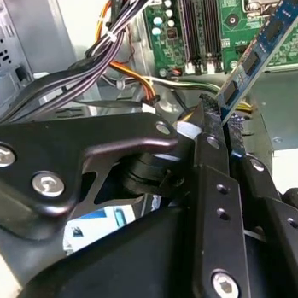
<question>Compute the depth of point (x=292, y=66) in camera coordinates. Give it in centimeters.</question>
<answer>Maybe 32.4 centimeters.</answer>
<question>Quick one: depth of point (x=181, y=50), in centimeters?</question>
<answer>33.0 centimeters.</answer>
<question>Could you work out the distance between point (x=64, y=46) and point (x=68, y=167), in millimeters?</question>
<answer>approx 315 millimeters</answer>
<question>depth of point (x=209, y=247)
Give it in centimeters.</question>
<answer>7.1 centimeters or so.</answer>
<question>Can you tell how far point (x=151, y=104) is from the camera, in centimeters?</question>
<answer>It's about 32.7 centimeters away.</answer>
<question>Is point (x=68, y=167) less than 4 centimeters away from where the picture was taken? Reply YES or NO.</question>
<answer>NO</answer>
